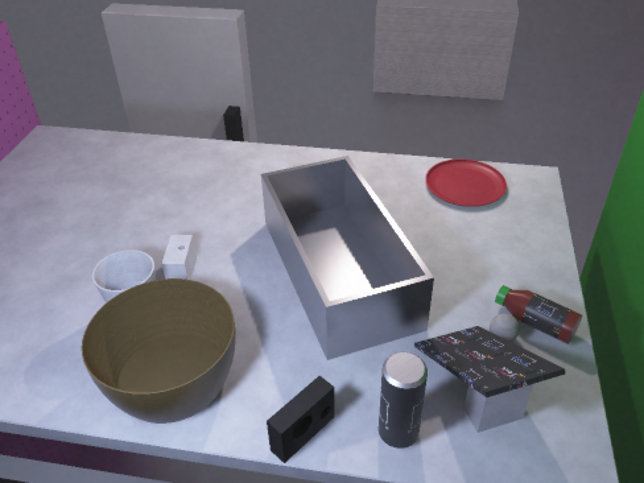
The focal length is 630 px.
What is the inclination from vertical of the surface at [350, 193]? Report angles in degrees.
0
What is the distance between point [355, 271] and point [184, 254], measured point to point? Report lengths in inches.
11
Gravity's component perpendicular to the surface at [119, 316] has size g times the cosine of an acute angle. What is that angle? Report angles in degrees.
82
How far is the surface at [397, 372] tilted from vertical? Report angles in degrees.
89
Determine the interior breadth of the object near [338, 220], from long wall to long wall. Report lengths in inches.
6
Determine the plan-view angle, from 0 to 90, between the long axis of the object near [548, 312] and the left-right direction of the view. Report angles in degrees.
39
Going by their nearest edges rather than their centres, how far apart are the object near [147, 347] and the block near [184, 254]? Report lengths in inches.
3
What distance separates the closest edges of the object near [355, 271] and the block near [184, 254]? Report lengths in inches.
5
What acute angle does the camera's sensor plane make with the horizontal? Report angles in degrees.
49
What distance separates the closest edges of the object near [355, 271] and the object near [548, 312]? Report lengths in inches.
5
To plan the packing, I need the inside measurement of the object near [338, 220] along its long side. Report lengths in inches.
12
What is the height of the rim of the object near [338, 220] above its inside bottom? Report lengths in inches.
4
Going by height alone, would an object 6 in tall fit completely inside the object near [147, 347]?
no
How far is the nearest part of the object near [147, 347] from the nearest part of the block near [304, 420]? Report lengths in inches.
4
